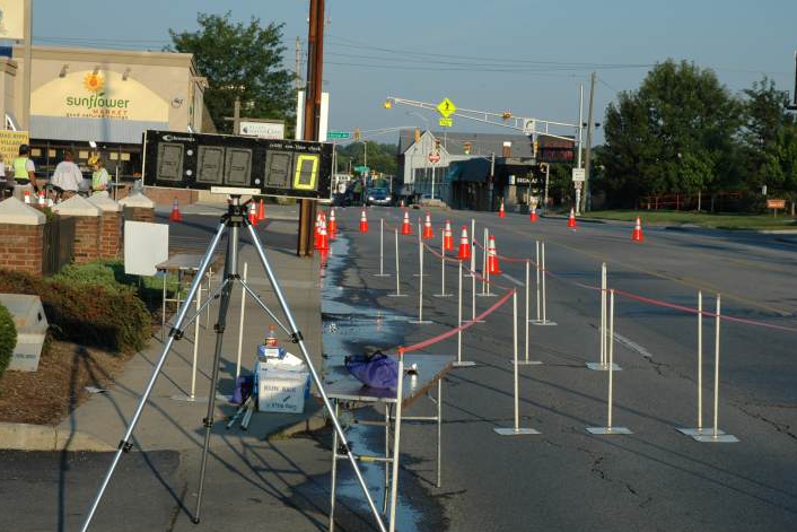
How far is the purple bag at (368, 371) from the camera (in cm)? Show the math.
Opposite edges: (344, 365), (398, 365)
Real size ≈ 31.5 cm
Size in pixels = 398 − 344 = 54 px
Focal length ≈ 1180 px
Depth = focal length × real size ÷ size in pixels = 1180 × 31.5 ÷ 54 = 688.3 cm
